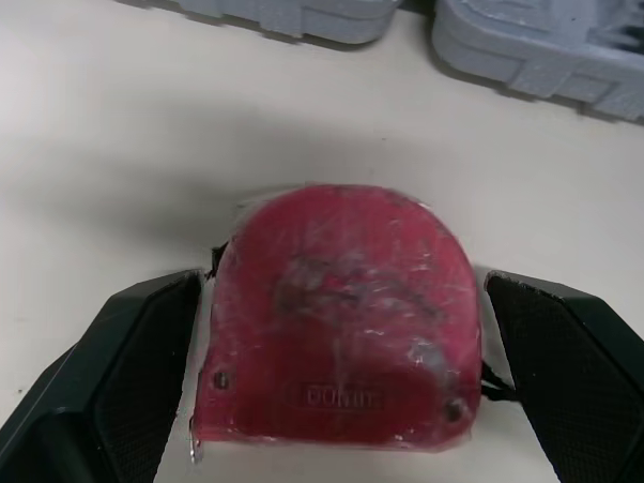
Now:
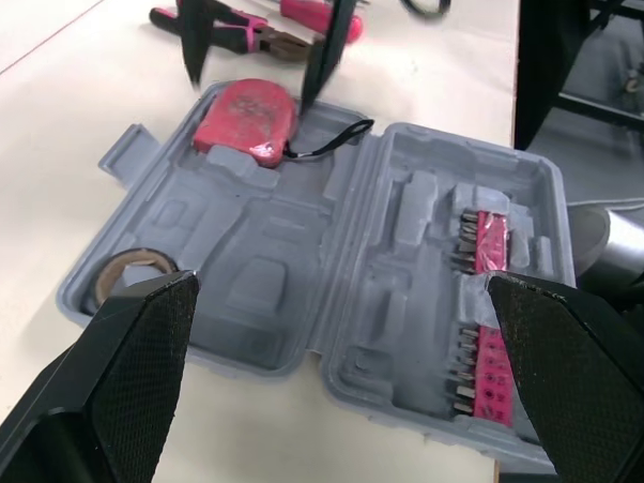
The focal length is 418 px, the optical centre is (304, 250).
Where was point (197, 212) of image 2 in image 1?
out of view
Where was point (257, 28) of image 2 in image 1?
out of view
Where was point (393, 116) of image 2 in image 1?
out of view
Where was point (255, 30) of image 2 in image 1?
out of view
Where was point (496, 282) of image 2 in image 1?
on the gripper
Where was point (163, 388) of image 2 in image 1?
on the gripper
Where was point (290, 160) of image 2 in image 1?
out of view
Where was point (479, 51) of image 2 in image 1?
out of view
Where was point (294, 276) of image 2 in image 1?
out of view
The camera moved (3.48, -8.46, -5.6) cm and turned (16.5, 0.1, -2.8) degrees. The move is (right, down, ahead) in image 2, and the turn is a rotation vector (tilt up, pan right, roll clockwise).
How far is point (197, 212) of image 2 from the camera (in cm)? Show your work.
Same point in image 1: out of view, so can't triangulate
Depth ≈ 24.9 cm
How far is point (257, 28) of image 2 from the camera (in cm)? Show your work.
Same point in image 1: out of view, so can't triangulate
Depth ≈ 36.8 cm
